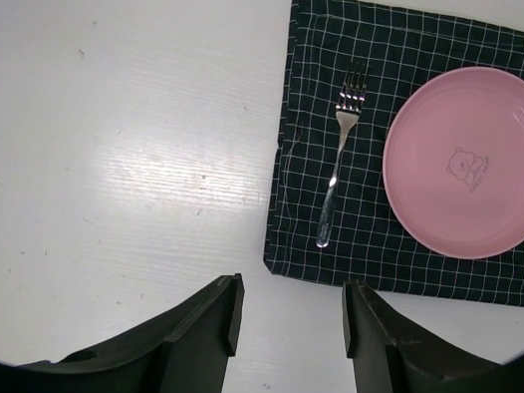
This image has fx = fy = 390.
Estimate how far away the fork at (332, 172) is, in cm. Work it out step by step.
Actual size ≈ 19.1 cm
Opposite edges: (315, 241), (360, 63)
Size in pixels = √((360 − 315)² + (241 − 63)²) = 184 px
Distance from the camera = focal length × actual size ÷ size in pixels = 390 × 19.1 ÷ 184 = 40.5 cm
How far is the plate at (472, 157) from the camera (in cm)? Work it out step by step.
Actual size ≈ 19.7 cm
Opposite edges: (438, 251), (508, 74)
Size in pixels = √((508 − 438)² + (251 − 74)²) = 190 px
Distance from the camera = focal length × actual size ÷ size in pixels = 390 × 19.7 ÷ 190 = 40.4 cm
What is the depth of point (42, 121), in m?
0.393
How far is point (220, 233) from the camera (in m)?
0.424
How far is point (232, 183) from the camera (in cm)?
41.8
